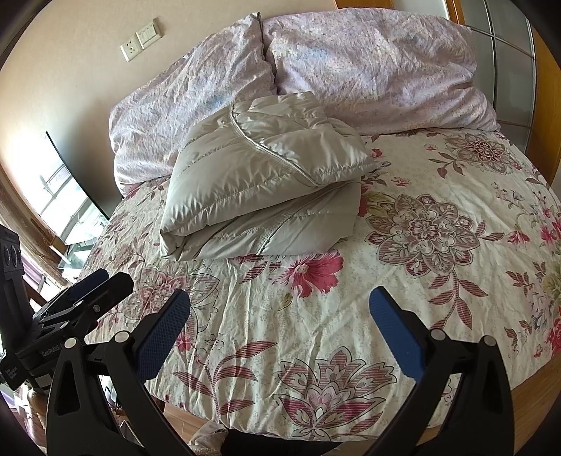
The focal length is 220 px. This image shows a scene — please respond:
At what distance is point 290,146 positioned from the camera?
0.750 ft

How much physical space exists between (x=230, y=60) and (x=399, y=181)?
1.489ft

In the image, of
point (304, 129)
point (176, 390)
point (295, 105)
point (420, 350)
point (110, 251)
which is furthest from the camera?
point (110, 251)

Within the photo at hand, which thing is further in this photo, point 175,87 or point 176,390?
point 175,87

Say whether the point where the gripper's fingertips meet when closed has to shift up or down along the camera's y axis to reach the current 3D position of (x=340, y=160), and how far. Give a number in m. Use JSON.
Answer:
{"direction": "up", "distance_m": 0.110}

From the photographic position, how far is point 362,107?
0.38 meters

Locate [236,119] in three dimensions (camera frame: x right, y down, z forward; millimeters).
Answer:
(-71, -180, 319)

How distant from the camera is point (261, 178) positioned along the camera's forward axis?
0.724 ft

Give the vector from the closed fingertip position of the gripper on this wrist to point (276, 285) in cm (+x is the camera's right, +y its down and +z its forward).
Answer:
(-0.4, 2.8, 11.0)

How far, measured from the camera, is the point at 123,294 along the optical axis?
124 mm

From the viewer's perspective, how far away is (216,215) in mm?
229

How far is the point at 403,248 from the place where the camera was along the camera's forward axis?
0.22m

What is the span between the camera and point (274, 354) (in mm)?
188

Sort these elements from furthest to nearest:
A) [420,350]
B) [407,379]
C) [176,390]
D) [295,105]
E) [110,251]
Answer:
1. [110,251]
2. [295,105]
3. [176,390]
4. [407,379]
5. [420,350]

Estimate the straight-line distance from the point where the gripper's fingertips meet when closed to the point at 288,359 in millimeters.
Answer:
104

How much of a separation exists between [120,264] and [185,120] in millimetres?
388

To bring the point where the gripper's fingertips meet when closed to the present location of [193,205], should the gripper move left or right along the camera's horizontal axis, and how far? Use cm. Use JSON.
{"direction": "left", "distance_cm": 9.6}

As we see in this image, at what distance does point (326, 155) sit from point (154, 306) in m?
0.31

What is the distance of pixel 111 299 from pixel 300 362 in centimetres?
17.0

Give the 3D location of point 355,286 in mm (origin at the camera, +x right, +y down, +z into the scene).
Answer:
(79, 61, 213)

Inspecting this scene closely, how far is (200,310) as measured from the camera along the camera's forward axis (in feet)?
0.79

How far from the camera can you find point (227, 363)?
0.19m

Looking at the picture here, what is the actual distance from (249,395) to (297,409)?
50 mm

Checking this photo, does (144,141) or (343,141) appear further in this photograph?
(144,141)

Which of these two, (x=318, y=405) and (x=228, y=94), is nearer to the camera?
(x=318, y=405)

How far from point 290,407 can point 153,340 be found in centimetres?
15.4

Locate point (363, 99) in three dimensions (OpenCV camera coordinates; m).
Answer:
(0.178, -0.273, 0.375)
